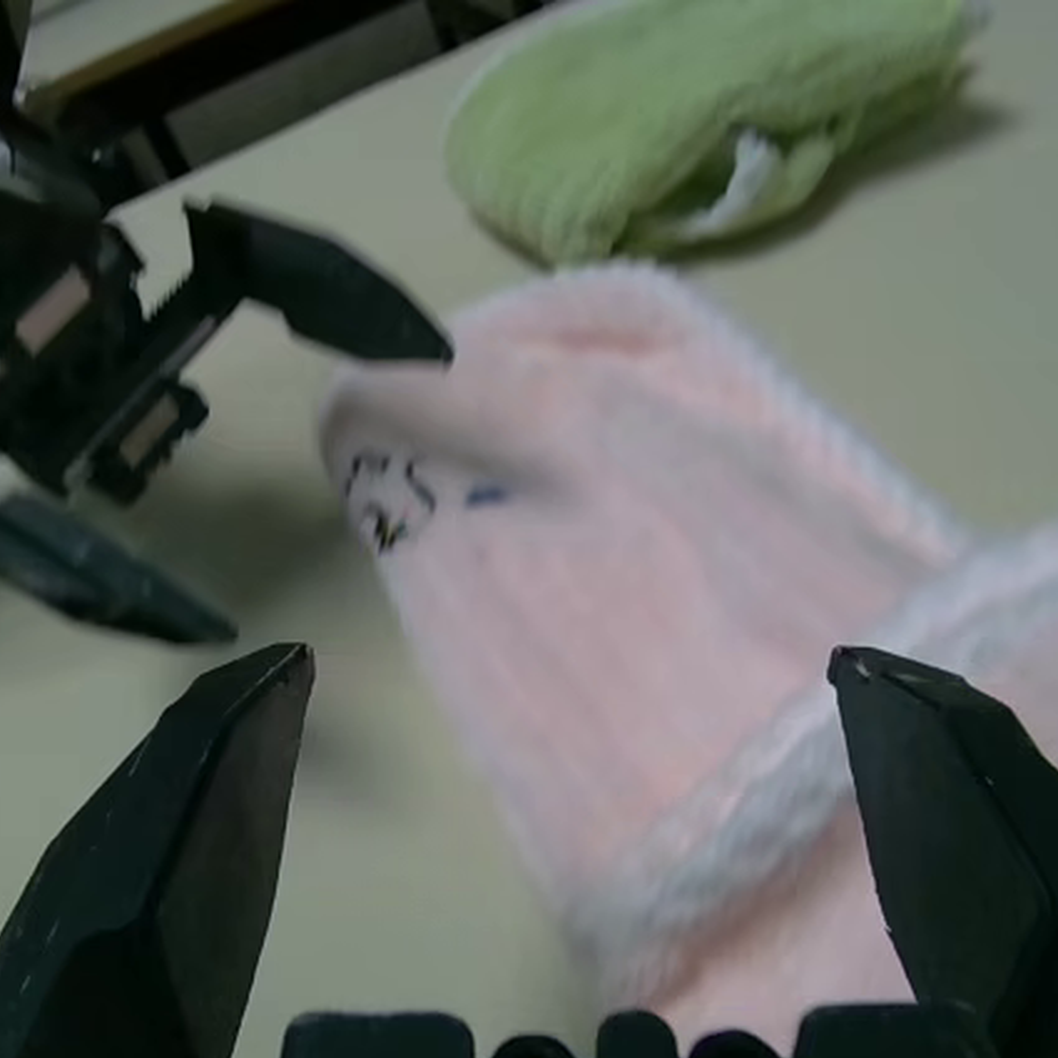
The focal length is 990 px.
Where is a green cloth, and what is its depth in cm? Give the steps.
Location: (603, 143)
Endpoints: (447, 148), (947, 93)
Apparent size = √((947 − 447)² + (148 − 93)²) = 503 px
True size ≈ 17.9 cm
Depth = focal length × true size ÷ apparent size = 990 × 17.9 ÷ 503 = 35.2 cm
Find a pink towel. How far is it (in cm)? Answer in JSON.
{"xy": [631, 536], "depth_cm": 23.8}
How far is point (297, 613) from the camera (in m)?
0.265
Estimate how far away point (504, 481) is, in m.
0.266
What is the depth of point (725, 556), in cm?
22.3
